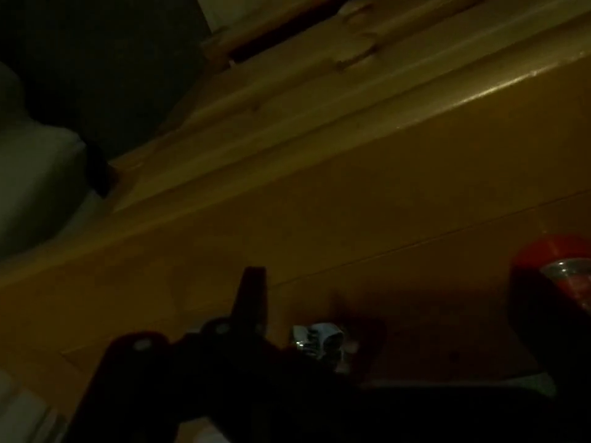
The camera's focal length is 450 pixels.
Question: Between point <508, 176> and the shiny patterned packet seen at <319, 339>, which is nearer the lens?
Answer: It looks like point <508, 176> is nearer.

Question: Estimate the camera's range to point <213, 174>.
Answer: The camera is 312 mm from point <213, 174>.

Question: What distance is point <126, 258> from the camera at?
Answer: Looks like 325 mm.

